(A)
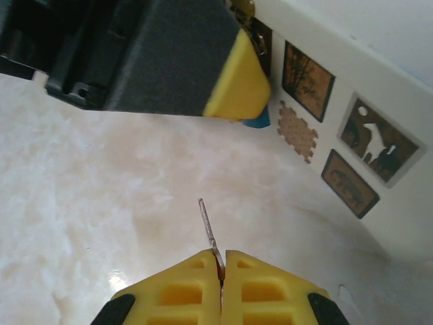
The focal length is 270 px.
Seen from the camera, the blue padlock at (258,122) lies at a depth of 0.134 m.
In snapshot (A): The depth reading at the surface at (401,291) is 0.137 m.
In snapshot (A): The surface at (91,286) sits 0.184 m from the camera.
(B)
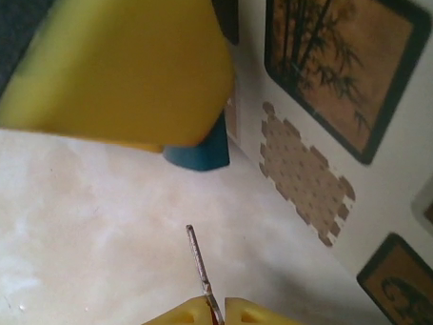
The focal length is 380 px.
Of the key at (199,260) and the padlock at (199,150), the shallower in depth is the padlock.
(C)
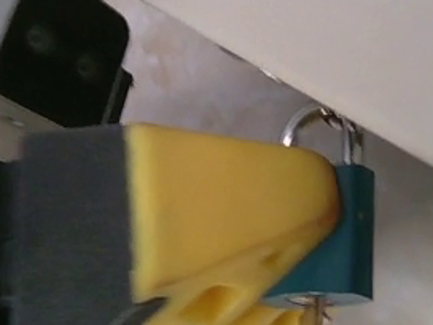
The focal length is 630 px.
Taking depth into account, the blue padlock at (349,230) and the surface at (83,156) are 0.054 m apart.
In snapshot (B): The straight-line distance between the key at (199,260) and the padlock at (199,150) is 0.057 m.
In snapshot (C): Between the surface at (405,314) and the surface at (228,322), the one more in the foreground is the surface at (228,322).
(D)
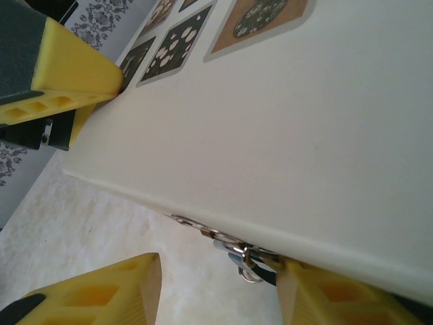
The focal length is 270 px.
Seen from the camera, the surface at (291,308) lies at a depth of 0.076 m.
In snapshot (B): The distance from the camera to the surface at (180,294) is 0.118 m.
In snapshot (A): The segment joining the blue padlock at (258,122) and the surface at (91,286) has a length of 0.159 m.
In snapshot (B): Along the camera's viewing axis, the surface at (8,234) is 0.135 m out.
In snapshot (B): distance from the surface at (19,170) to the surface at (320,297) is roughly 0.122 m
